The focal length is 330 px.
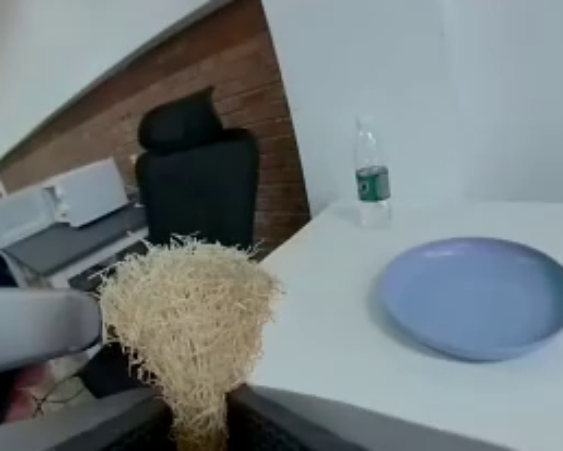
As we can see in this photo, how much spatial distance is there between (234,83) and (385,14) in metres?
0.657

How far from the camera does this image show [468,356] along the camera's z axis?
12.96 inches

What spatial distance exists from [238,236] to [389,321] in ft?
1.985

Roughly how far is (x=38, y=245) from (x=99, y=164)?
46.4 cm

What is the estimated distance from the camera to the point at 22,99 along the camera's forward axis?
1887 mm

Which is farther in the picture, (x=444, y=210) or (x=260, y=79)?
(x=260, y=79)

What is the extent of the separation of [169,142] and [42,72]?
1441mm

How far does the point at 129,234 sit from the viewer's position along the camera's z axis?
1.145 metres

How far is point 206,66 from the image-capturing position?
1184 mm

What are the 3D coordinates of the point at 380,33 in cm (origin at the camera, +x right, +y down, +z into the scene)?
(23.0, -41.0, 67.0)

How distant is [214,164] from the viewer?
37.87 inches

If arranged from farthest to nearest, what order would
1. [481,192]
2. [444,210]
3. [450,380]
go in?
1. [481,192]
2. [444,210]
3. [450,380]

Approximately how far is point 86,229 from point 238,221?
756 mm

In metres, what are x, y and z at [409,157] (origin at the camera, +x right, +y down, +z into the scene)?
(0.296, -0.153, 0.759)

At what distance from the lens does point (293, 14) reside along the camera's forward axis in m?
0.740

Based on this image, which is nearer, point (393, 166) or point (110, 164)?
point (393, 166)

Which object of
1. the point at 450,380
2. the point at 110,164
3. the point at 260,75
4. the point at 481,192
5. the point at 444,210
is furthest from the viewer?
the point at 110,164

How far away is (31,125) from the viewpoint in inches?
77.68

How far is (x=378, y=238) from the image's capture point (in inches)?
25.39

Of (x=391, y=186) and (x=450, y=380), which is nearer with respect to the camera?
(x=450, y=380)

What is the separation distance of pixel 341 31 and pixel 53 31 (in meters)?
1.644

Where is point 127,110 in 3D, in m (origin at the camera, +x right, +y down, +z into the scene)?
(-0.779, -0.613, 1.528)

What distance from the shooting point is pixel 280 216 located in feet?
4.311
